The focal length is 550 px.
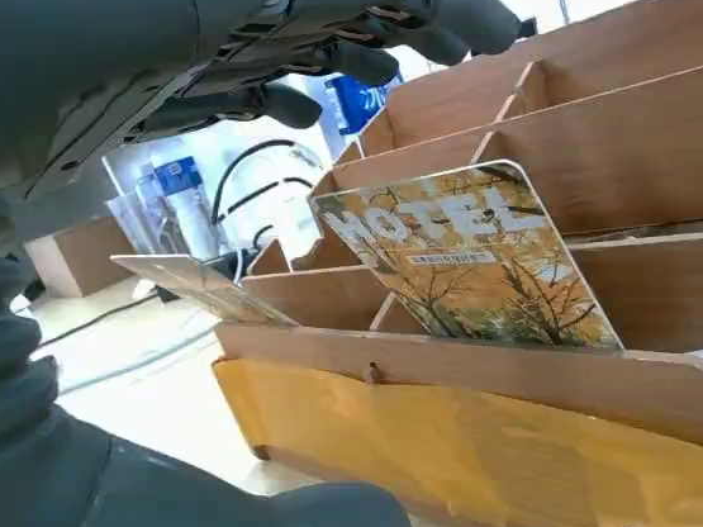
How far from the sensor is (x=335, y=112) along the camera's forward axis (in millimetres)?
436

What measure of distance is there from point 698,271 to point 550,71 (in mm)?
140

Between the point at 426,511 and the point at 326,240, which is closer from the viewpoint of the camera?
the point at 426,511

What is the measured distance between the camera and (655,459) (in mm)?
105

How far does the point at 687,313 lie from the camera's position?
4.77 inches

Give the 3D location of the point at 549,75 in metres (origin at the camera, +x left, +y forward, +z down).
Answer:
(-0.085, 0.228, -0.081)

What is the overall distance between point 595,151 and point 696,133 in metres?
0.032

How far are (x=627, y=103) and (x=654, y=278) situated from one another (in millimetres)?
74

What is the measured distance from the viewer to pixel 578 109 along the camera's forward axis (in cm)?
18.0

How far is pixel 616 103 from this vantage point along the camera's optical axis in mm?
171

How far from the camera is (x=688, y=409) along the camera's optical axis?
0.314ft

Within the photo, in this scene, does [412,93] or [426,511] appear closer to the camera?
[426,511]

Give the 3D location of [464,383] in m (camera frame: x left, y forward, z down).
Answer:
(-0.029, 0.137, 0.031)

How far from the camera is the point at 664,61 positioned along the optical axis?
7.69 inches

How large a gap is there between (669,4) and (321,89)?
0.293m

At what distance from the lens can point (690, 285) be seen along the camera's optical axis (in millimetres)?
117

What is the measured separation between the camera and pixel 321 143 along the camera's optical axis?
1.562 feet

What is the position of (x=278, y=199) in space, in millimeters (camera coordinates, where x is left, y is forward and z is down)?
(90, 700, -80)

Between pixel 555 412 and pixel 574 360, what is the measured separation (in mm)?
16

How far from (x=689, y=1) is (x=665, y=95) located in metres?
0.053
